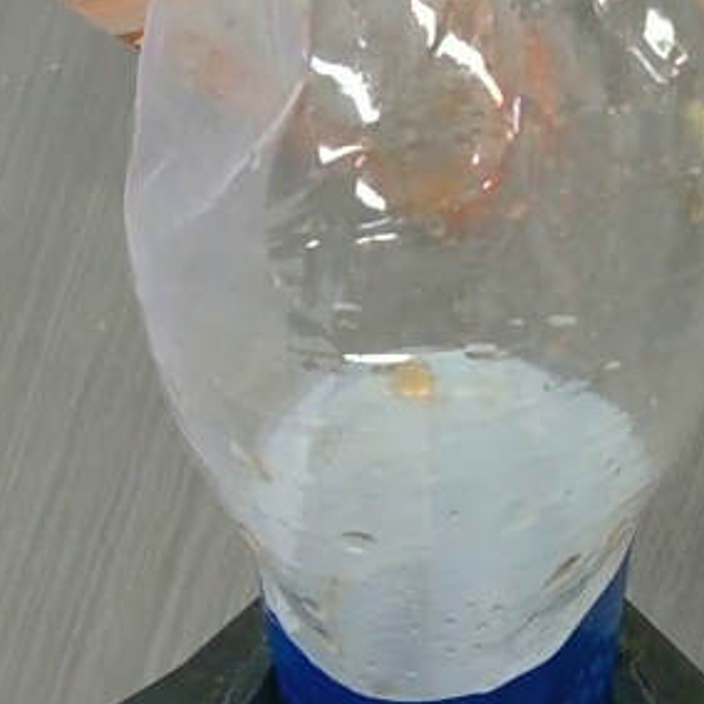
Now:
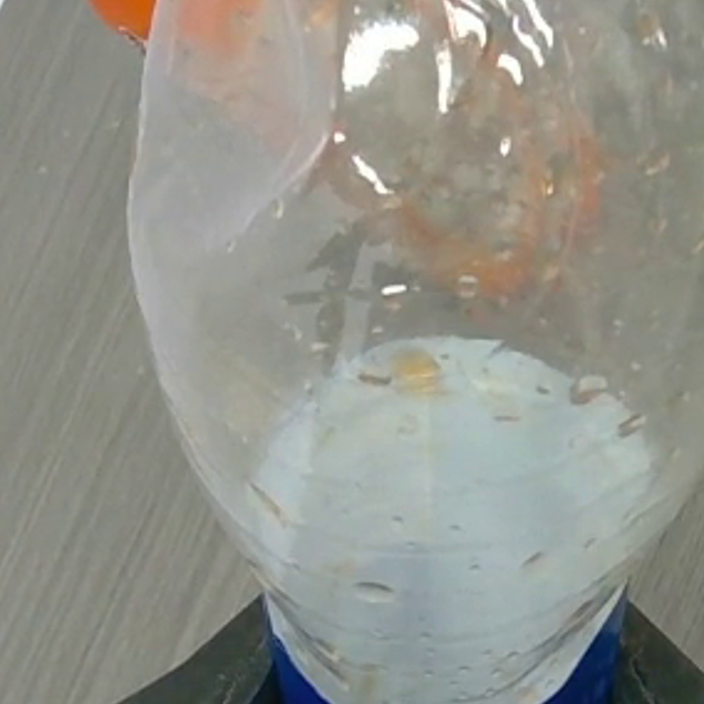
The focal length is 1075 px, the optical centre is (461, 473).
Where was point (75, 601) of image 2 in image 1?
[58, 569]
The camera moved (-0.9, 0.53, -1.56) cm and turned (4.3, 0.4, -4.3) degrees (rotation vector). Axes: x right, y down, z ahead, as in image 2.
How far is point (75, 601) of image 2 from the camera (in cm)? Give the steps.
In image 1: (58, 569)
Lens distortion: small
With the camera's turn undone = (58, 569) rotated by (-4.3, -0.4, 4.3) degrees = (37, 620)
Disparity in x = 37 - 75 = -38 px
Pixels from centre = 37 - 461 = -424 px
Depth = (focal length * move right - pixels from centre * move ahead) / disparity = (1075 * (-0.9) - (-424) * (-1.56)) / (-38) = (-967.5 - 661.44) / (-38) = -1628.94 / (-38) = 42.9 cm
